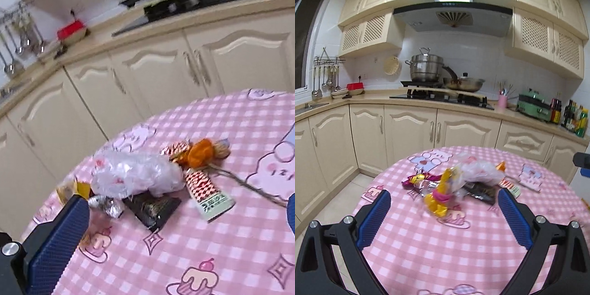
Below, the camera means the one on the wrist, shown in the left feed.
At what distance from the camera does the orange wrapper at <199, 153> appear? (Unit: inches) A rough figure will do. Return JSON.
Answer: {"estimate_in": 12}
Between the red-white packet at <207, 193> and pixel <191, 108>, which is further from where the shot was taken? Return JSON.
Answer: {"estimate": "pixel <191, 108>"}
Nearer to camera: pixel <113, 36>, or the dark packet at <154, 208>? Return JSON.
Answer: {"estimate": "dark packet at <154, 208>"}
I need to know if pixel <132, 258> is closer than 20 inches to the camera. Return JSON.
Answer: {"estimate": true}
Along the viewing direction, how far away is pixel <234, 246>? (Unit: inches) A rough figure will do. Return JSON.
Answer: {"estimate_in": 9}
